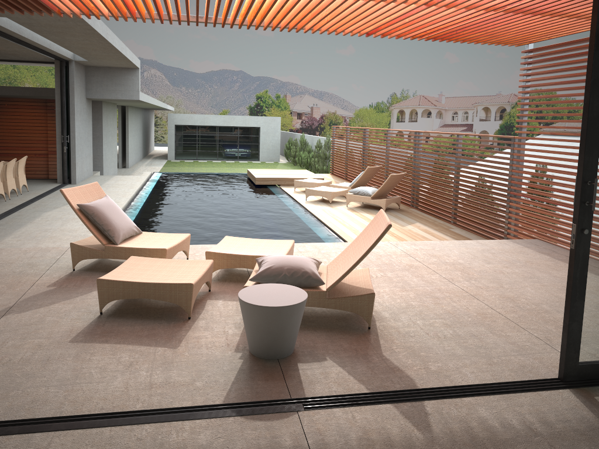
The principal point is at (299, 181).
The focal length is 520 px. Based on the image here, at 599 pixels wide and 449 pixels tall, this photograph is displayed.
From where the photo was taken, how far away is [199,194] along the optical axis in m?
12.7

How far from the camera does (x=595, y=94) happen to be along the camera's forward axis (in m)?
2.99

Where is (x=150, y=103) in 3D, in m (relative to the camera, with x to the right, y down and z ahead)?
(-5.44, -2.84, 18.81)

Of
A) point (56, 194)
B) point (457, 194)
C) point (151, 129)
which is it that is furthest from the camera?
point (151, 129)

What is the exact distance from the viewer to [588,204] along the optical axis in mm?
3050

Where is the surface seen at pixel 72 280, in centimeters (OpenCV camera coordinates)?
(-216, 95, 492)

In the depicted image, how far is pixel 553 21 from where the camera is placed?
5.92 metres

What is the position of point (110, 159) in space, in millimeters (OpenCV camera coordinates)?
(-7124, -803, 19522)

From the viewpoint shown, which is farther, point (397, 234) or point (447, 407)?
point (397, 234)

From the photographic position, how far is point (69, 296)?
14.7 feet

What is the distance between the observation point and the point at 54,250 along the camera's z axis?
5.98 m

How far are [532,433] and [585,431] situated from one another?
11.6 inches

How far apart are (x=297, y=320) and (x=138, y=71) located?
13355 millimetres

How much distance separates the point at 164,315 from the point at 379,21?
4.12 metres

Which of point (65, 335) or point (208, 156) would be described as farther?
point (208, 156)

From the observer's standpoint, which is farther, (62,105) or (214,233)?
(62,105)

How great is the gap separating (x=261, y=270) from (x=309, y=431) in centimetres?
158

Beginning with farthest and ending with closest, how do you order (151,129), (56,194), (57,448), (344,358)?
(151,129), (56,194), (344,358), (57,448)

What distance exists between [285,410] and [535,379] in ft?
5.24

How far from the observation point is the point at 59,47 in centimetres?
1204

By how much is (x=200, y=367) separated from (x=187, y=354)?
0.21 m

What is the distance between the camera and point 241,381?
10.2 ft

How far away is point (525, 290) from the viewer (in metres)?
5.02
